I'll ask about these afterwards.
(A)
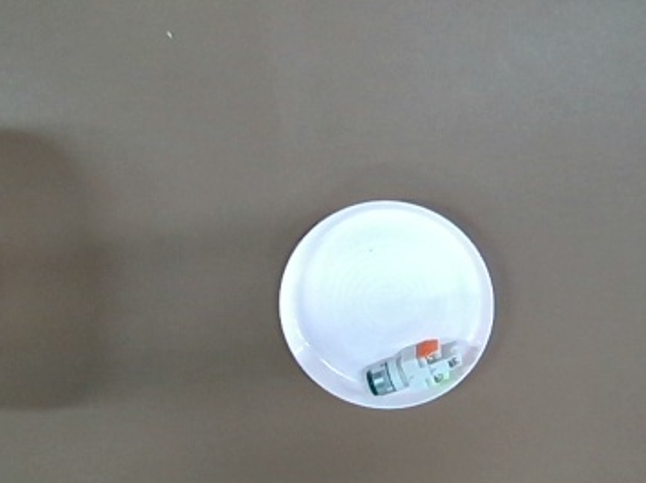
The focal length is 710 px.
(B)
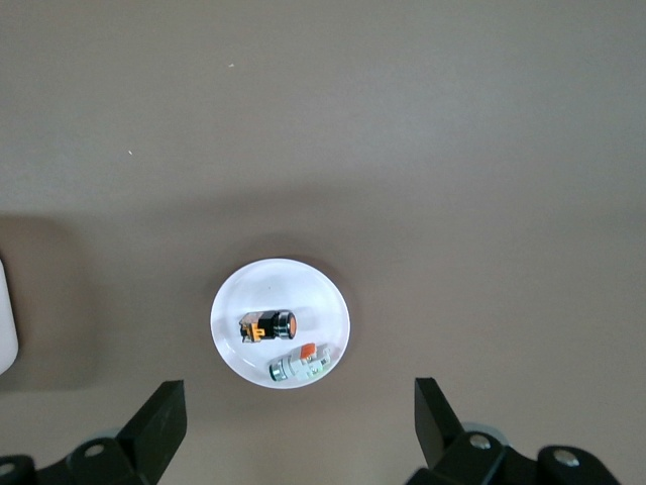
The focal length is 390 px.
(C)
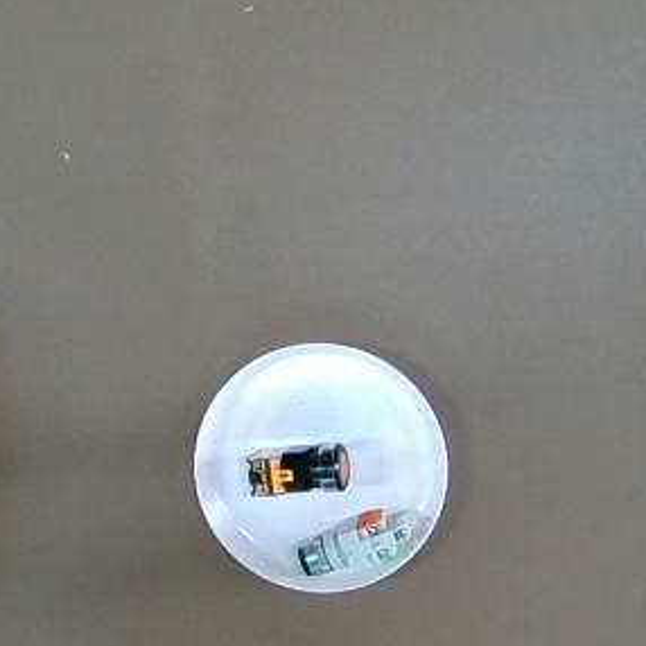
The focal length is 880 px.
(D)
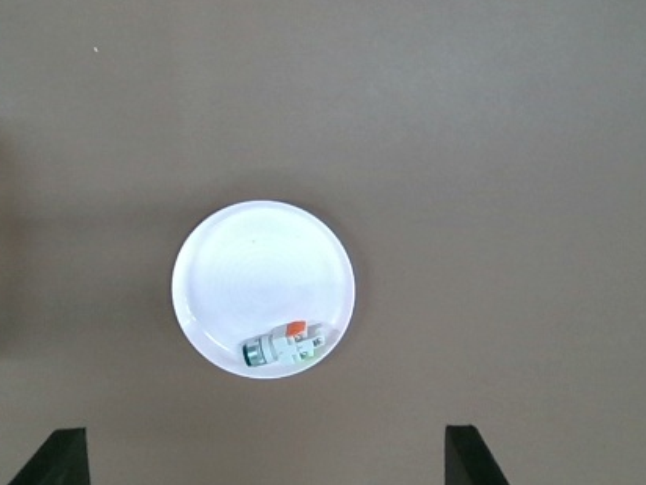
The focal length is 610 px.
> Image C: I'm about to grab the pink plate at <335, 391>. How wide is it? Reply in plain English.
Close to 7.3 inches.
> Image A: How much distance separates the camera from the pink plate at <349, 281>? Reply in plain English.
About 24.4 inches from the camera.
